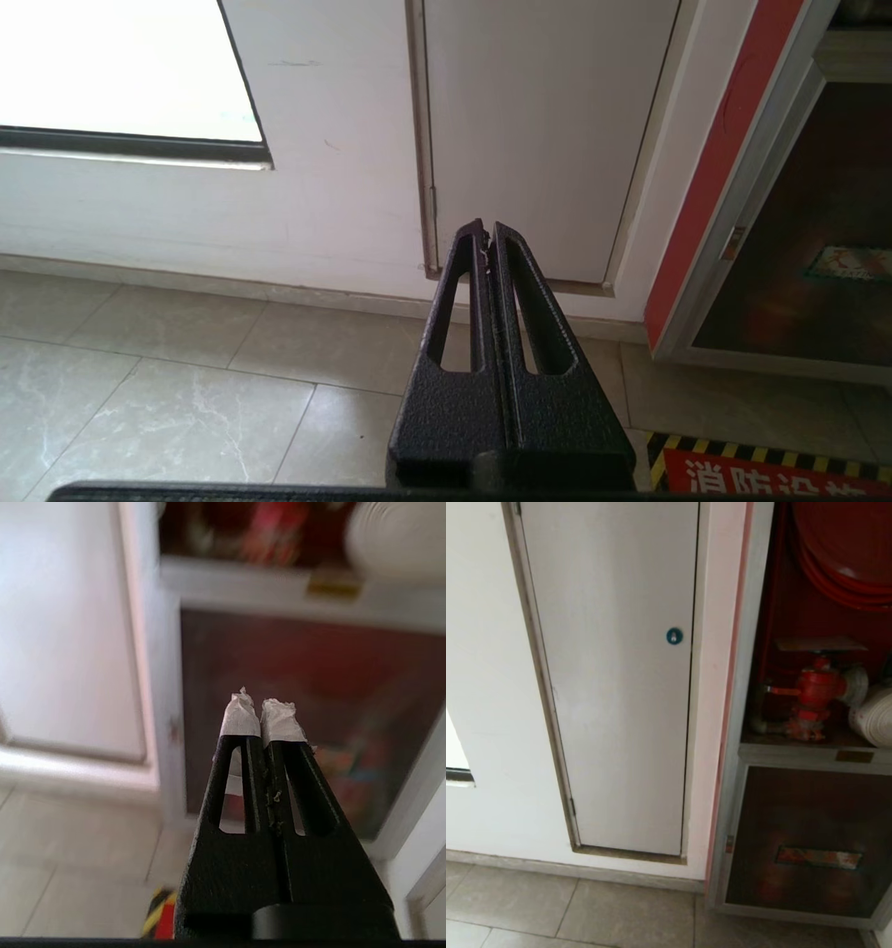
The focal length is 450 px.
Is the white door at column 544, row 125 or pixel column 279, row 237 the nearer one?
white door at column 544, row 125
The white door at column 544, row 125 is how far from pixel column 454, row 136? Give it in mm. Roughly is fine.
218
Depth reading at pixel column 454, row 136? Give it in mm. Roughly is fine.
1118
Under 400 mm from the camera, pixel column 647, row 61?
No
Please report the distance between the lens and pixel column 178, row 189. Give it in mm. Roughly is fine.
1357
